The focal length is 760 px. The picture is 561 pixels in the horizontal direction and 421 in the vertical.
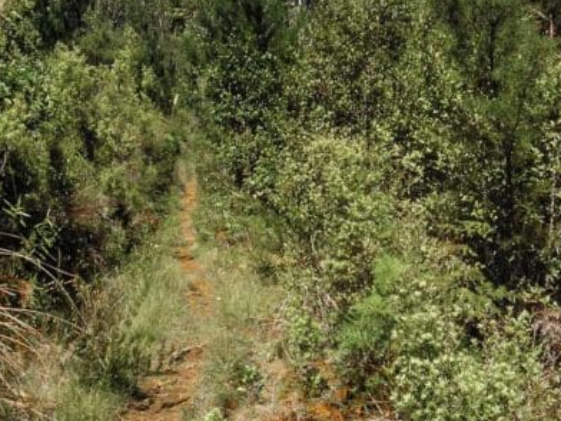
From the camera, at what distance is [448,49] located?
6603 mm

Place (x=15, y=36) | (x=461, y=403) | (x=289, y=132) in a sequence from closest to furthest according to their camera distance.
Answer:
1. (x=461, y=403)
2. (x=15, y=36)
3. (x=289, y=132)

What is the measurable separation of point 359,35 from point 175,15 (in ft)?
88.3

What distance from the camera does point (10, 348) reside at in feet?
18.9

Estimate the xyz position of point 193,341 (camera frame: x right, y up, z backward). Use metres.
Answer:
(-0.90, -1.37, -7.87)

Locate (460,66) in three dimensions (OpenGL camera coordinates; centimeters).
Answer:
(139, 112, -632)

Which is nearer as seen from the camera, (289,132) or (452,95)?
(452,95)

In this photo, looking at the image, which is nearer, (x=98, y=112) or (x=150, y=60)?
(x=98, y=112)

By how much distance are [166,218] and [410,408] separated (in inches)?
364

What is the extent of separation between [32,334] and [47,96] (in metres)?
3.13

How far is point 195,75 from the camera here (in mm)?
16638

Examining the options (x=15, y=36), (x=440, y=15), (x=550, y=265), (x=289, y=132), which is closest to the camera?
(x=550, y=265)

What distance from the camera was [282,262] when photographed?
718 cm

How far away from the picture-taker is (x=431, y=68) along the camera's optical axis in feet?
22.6

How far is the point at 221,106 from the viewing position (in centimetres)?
1319

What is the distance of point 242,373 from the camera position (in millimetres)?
6462

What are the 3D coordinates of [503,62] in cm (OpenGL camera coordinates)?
(162, 108, -597)

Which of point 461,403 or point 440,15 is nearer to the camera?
point 461,403

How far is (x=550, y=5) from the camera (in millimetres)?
8586

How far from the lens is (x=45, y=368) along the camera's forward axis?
20.1 ft

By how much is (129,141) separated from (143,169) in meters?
2.28

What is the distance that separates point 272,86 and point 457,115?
6.90 m

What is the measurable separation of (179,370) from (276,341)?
1.35 metres
